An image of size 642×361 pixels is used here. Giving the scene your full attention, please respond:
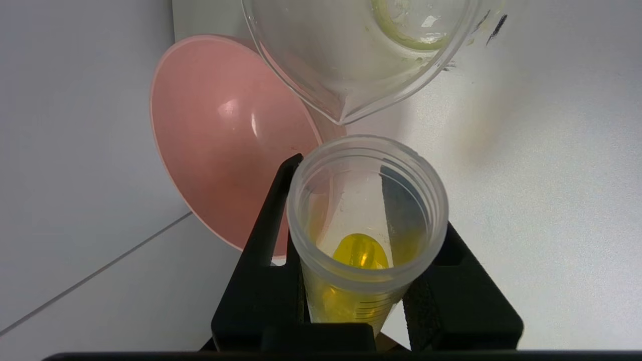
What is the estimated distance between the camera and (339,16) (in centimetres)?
20.4

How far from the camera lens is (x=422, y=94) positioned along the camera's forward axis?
205 millimetres

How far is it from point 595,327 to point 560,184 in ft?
0.35

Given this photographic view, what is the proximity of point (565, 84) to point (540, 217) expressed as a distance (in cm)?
8.1

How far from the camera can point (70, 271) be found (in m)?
0.29

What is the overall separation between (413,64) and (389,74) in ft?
0.06

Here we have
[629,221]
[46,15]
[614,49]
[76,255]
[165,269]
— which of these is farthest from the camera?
[165,269]

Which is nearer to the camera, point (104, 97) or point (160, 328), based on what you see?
point (104, 97)

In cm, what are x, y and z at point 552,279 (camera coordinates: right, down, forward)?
(15.5, 6.7, 21.2)

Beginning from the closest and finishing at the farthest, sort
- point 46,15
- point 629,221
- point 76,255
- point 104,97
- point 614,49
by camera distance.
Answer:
1. point 614,49
2. point 629,221
3. point 46,15
4. point 104,97
5. point 76,255

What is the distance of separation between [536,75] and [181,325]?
1.830 ft

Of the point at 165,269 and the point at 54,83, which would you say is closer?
the point at 54,83

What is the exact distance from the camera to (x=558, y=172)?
0.599ft

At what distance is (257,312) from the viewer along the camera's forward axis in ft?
0.22

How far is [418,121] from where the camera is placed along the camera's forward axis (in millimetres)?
214

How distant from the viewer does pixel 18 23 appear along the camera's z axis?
0.642 feet

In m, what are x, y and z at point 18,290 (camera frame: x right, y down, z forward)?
(-0.243, 0.091, 0.260)

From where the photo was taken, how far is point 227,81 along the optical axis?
0.24 m

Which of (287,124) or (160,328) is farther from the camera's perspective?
(160,328)

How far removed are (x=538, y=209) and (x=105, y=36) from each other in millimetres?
324

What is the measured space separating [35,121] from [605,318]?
40.3 cm

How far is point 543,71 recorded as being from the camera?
0.17m

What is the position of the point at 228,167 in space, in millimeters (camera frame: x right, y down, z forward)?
(-76, -9, 275)
